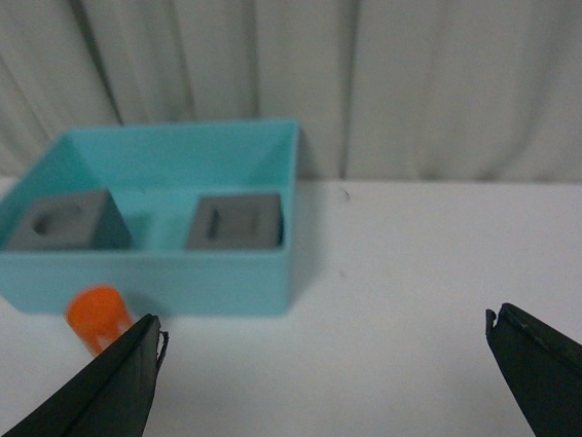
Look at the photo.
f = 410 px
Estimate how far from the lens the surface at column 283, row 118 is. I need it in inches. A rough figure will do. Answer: 21
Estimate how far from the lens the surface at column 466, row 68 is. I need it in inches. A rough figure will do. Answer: 18
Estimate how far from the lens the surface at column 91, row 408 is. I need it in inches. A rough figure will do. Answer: 3
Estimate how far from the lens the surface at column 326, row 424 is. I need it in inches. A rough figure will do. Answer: 13
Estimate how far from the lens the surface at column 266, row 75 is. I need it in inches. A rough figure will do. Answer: 19
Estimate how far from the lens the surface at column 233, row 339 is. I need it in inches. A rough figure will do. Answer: 16
